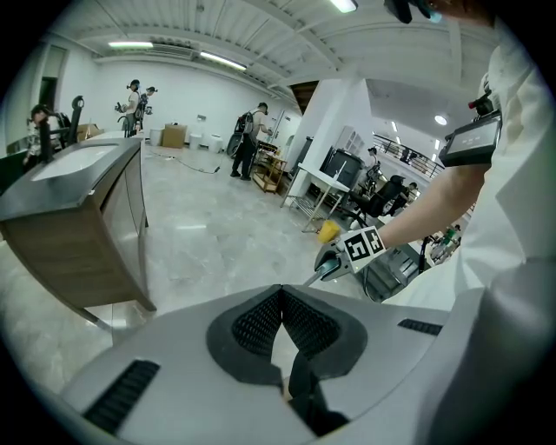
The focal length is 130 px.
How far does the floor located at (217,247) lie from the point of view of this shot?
106.9 cm

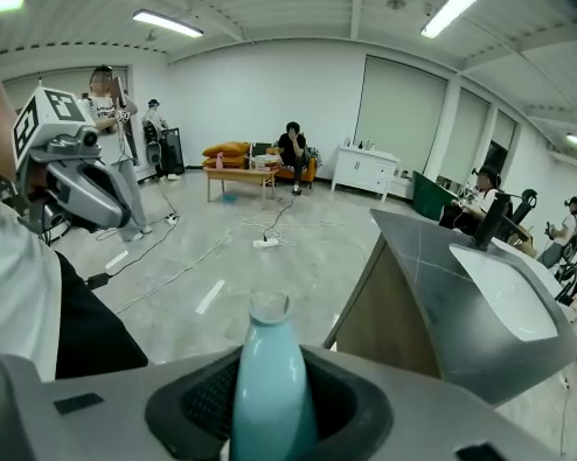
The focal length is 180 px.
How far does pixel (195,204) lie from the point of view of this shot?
221.6 cm

